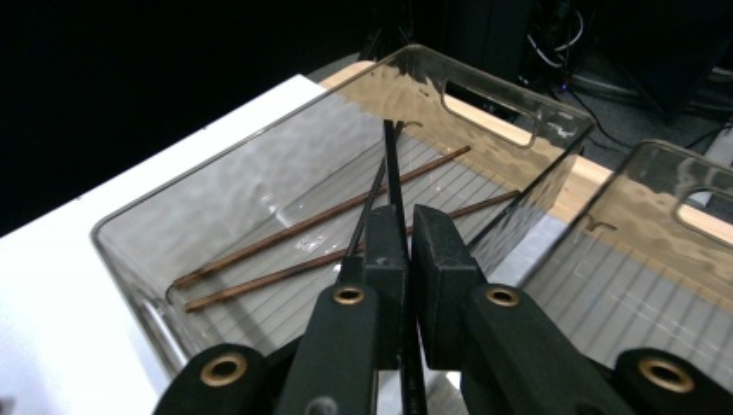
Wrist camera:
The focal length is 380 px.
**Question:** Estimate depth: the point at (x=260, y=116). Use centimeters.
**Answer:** 38.2 cm

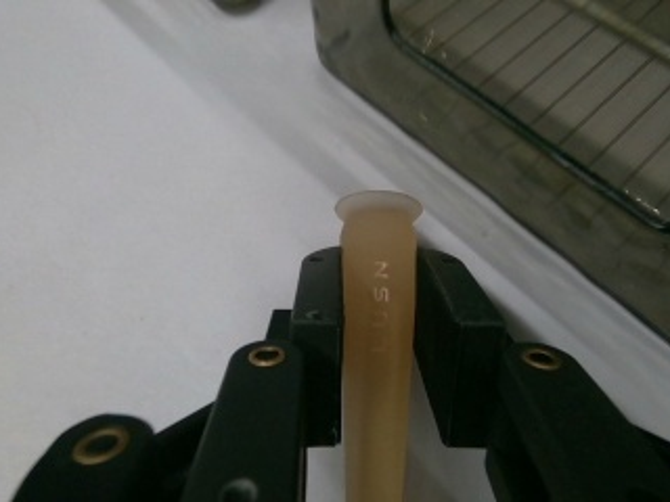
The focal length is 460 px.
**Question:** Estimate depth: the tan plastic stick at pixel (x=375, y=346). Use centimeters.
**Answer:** 8.2 cm

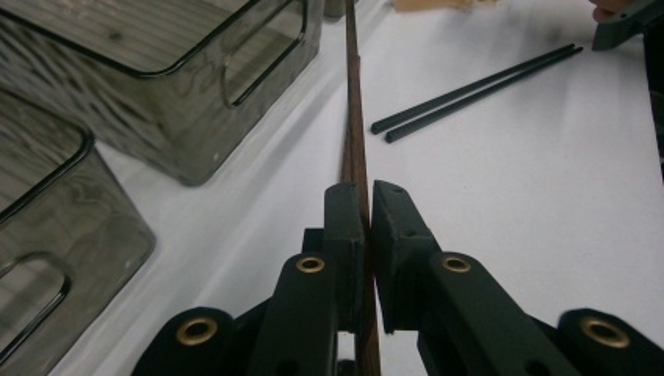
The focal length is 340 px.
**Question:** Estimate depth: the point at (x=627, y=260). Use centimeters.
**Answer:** 19.7 cm

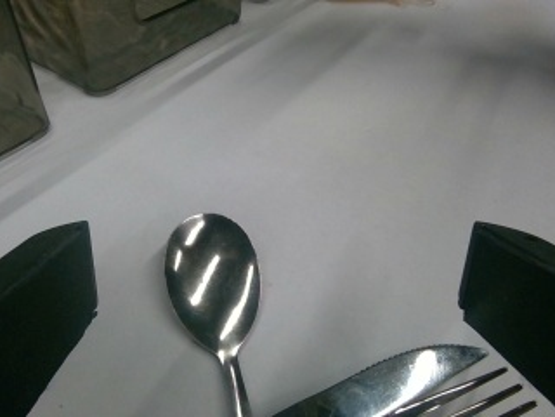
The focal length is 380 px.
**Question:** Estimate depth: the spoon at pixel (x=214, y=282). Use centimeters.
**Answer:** 13.5 cm

